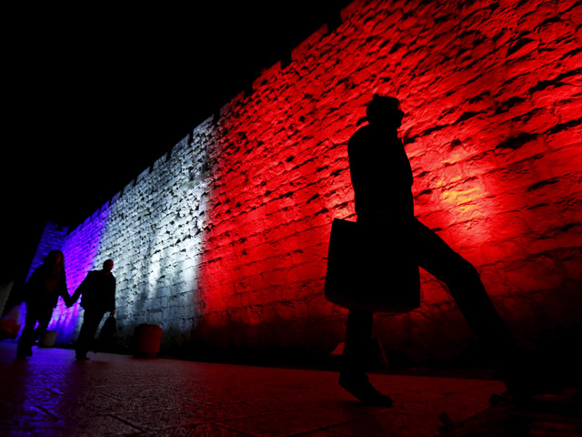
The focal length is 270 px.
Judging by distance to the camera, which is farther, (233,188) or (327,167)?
(233,188)

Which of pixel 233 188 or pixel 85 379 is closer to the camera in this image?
pixel 85 379

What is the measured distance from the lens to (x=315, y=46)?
4.25m

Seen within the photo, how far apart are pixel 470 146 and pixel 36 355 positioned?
6.43m

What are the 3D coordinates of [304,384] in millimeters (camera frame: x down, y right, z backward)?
(1139, 90, -1843)

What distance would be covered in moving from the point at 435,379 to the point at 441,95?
2.72 meters

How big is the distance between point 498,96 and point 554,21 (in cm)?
74

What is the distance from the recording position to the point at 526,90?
7.91 ft

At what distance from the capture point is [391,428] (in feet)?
2.91

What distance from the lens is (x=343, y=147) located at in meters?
3.49

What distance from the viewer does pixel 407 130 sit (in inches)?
119

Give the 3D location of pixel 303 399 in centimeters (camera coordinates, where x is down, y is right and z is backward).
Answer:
(91, 6, -135)

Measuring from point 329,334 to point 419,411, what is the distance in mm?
1987

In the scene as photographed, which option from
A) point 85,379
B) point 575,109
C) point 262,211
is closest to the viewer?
point 85,379

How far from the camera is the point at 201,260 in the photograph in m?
4.94

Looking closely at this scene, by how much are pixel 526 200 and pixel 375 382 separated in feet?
6.30

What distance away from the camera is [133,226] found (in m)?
7.54

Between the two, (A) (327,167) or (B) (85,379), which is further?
(A) (327,167)

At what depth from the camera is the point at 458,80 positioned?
2811 mm

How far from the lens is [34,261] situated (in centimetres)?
1195

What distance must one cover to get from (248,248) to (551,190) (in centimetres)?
351

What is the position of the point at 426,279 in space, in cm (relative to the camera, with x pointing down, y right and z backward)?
(58, 128, -255)

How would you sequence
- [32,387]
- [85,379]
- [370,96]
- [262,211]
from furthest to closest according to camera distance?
1. [262,211]
2. [370,96]
3. [85,379]
4. [32,387]
